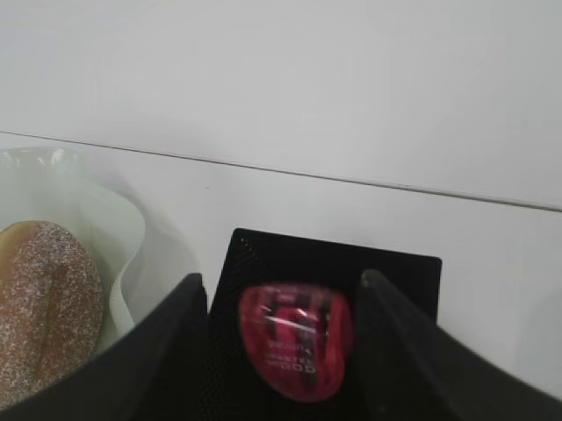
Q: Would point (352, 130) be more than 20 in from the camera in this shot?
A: No
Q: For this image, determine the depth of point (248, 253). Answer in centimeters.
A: ~14.9 cm
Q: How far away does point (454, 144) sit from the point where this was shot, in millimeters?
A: ~262 mm
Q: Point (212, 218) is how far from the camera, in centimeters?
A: ~27.9 cm
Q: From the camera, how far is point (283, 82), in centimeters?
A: ~31.4 cm
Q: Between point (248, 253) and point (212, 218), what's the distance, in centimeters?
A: ~13.4 cm
